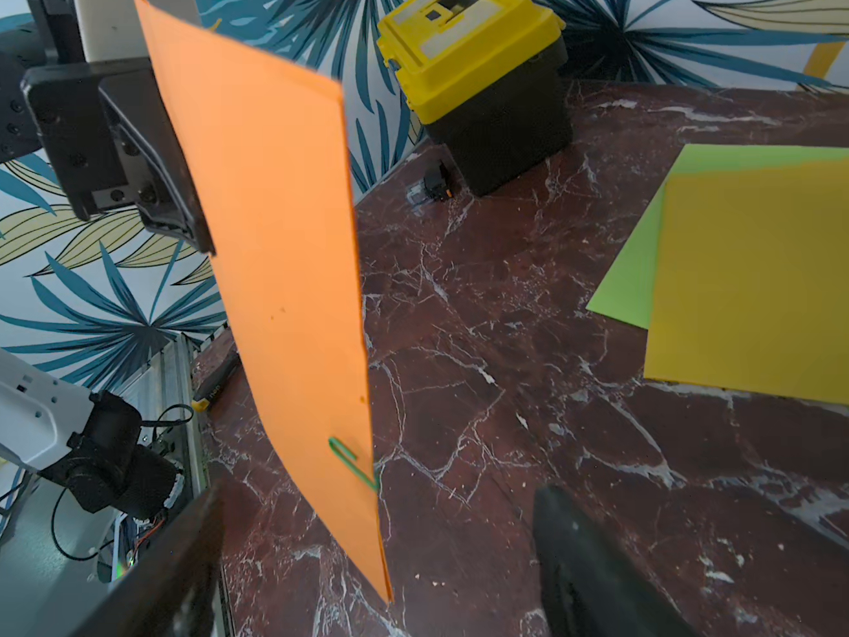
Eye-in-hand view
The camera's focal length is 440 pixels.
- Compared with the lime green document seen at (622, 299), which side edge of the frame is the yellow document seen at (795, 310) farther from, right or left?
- left
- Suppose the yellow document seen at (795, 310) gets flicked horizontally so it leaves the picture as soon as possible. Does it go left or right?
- right
